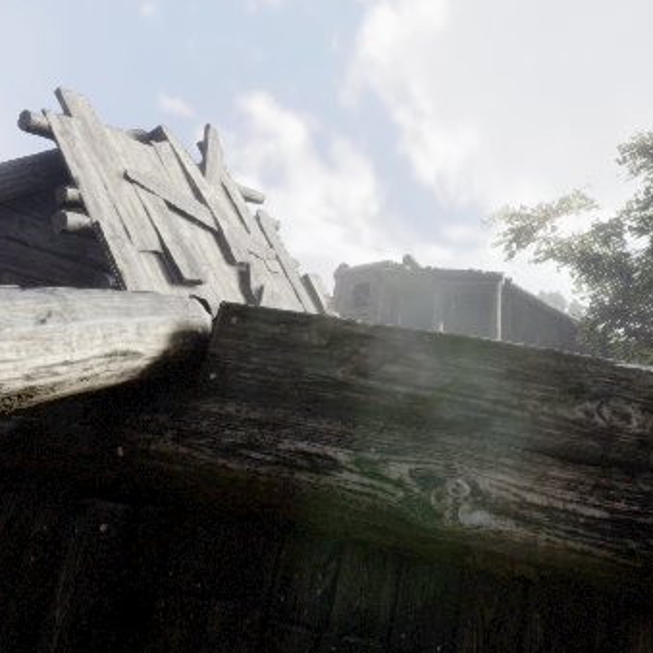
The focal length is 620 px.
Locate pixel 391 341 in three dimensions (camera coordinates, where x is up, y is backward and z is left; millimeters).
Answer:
(-60, -2574, -280)

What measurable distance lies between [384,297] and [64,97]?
18.1 metres

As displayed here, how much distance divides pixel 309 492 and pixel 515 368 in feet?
3.03

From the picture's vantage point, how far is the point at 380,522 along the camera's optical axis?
237 cm

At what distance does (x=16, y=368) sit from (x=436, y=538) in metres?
1.50

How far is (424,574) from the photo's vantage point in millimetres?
2383

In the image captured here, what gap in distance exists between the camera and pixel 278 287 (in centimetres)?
904

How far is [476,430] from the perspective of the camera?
2.39 m

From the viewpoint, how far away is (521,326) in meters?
24.8

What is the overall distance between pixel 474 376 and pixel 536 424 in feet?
0.98

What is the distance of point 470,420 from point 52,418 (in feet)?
5.83

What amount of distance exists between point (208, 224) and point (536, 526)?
6990mm

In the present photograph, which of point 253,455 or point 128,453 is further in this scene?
point 128,453

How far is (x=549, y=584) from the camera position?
2210 millimetres

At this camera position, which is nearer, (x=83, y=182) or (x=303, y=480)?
(x=303, y=480)

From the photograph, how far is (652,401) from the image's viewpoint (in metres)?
2.20

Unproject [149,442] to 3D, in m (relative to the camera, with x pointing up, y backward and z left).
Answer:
(-0.45, -2.68, 0.69)

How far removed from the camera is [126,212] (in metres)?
7.28

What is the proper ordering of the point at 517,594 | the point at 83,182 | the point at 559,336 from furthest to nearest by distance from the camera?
the point at 559,336 > the point at 83,182 > the point at 517,594

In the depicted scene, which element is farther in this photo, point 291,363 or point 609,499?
point 291,363

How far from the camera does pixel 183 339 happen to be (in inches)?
110

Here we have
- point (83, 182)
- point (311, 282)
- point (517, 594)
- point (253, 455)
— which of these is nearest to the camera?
point (517, 594)

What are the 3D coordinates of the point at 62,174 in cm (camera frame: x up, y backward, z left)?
(192, -804, 322)
